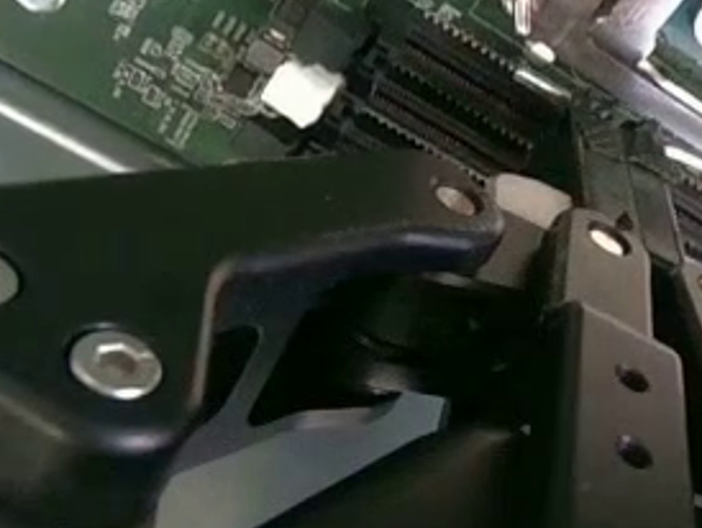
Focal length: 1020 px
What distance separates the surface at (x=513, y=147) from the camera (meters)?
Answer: 0.161m.
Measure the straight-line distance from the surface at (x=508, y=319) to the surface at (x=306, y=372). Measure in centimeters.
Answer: 2.3cm.
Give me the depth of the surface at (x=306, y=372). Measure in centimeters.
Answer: 10.9cm.
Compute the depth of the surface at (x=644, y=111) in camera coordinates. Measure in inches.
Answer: 6.0in.
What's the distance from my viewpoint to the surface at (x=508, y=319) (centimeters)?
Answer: 11.3cm.
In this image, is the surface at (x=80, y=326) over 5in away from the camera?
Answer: No.
